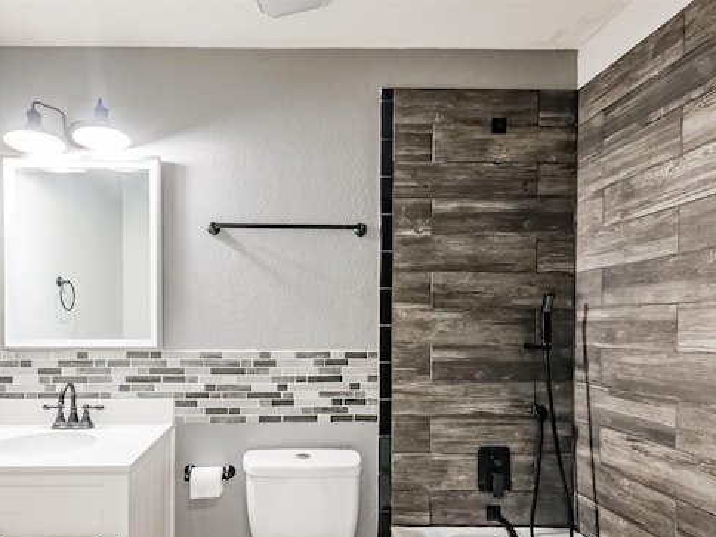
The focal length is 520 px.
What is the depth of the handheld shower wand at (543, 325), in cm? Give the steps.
Edge pixels: (553, 293), (530, 350)
Physical size ≈ 23.3 cm
Size in the image = √((553 - 530)² + (350 - 293)²) = 61 px
Depth = focal length × physical size / size in the image = 520 × 23.3 / 61 = 198.6 cm
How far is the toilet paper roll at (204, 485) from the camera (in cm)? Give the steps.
Edge pixels: (188, 482), (223, 482)
Physical size ≈ 13.1 cm
Size in the image = 223 - 188 = 35 px
Depth = focal length × physical size / size in the image = 520 × 13.1 / 35 = 194.6 cm
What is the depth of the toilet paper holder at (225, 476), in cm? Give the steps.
Edge pixels: (183, 473), (235, 471)
Physical size ≈ 21.1 cm
Size in the image = √((235 - 183)² + (473 - 471)²) = 52 px
Depth = focal length × physical size / size in the image = 520 × 21.1 / 52 = 211.0 cm
